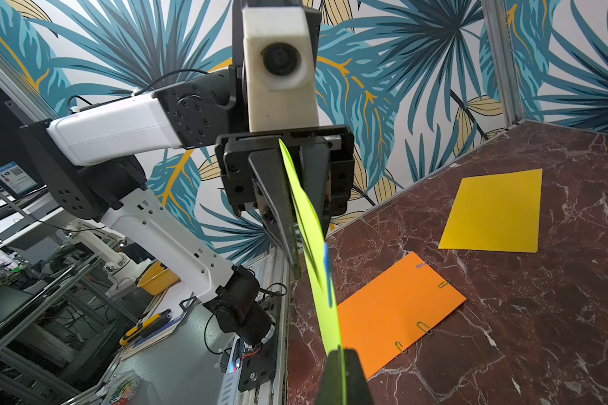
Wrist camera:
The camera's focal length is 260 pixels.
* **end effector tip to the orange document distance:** 36.0 centimetres.
